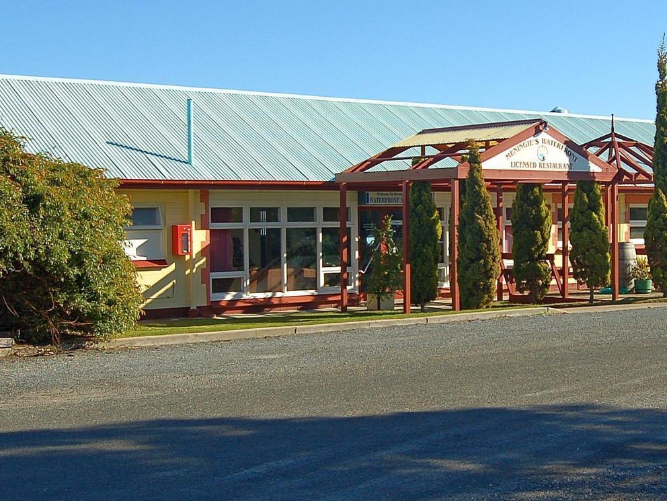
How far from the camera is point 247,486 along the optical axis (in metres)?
7.70

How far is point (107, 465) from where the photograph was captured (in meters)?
8.55

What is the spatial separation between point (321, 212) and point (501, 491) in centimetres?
1702

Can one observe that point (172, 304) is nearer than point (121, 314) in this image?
No

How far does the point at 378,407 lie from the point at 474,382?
6.04 ft

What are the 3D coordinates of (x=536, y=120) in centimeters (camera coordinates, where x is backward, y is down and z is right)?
(-3437, -401, 624)

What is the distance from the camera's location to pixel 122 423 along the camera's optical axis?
1035cm

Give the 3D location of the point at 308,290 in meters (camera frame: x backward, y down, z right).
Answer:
(-23.96, 0.84, -0.53)

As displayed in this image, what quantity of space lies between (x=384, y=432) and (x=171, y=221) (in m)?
13.4

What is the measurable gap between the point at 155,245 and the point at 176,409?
11.3m

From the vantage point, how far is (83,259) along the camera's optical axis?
53.9ft

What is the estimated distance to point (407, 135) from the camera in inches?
1132

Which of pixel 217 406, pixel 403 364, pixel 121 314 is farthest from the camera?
pixel 121 314

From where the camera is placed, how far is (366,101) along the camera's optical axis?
3011 cm

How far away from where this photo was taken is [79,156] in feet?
71.5

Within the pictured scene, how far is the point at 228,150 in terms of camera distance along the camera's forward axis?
23795mm

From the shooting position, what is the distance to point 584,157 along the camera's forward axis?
23.5 m

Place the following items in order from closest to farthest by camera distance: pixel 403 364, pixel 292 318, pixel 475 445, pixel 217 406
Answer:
1. pixel 475 445
2. pixel 217 406
3. pixel 403 364
4. pixel 292 318

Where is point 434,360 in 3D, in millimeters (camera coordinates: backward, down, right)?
(-14405, 1411, 1290)

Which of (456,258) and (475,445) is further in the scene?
(456,258)

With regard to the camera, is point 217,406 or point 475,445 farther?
point 217,406

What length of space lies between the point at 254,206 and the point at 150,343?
643 centimetres

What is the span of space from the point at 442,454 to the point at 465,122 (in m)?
24.2
